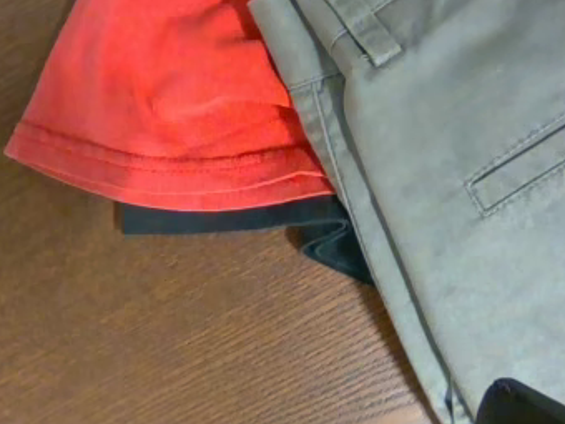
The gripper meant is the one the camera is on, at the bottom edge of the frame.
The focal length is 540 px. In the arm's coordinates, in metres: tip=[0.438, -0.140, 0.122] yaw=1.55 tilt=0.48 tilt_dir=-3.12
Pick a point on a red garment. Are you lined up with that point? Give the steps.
Red garment: pixel (158, 125)
Spot straight below the gripper: (233, 306)
Offset right in the image ~ -0.031 m
Offset up in the image ~ 0.073 m
Image right, in the arm's axes = (cos(yaw), sin(yaw)) = (cos(1.55), sin(1.55)) = (0.021, 1.000)
Image up, in the arm's axes = (-sin(yaw), cos(yaw)) = (-1.000, 0.021)
Move = offset right * image right + offset up * image up = -0.031 * (0.021, 1.000) + 0.073 * (-1.000, 0.021) = (-0.074, -0.029) m
New position = tip + move = (0.438, -0.140) + (-0.074, -0.029) = (0.364, -0.169) m
Distance to move = sqrt((-0.074)**2 + (-0.029)**2) = 0.079 m
Lined up (within 0.02 m)? 0.079 >= 0.02, so no
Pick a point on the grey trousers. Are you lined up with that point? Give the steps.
Grey trousers: pixel (517, 50)
Spot straight below the gripper: (233, 306)
Offset right in the image ~ 0.098 m
Offset up in the image ~ 0.095 m
Image right, in the arm's axes = (cos(yaw), sin(yaw)) = (cos(1.55), sin(1.55)) = (0.021, 1.000)
Image up, in the arm's axes = (-sin(yaw), cos(yaw)) = (-1.000, 0.021)
Move = offset right * image right + offset up * image up = 0.098 * (0.021, 1.000) + 0.095 * (-1.000, 0.021) = (-0.093, 0.100) m
New position = tip + move = (0.438, -0.140) + (-0.093, 0.100) = (0.345, -0.040) m
Distance to move = sqrt((-0.093)**2 + 0.100**2) = 0.137 m
Lined up (within 0.02 m)? 0.137 >= 0.02, so no
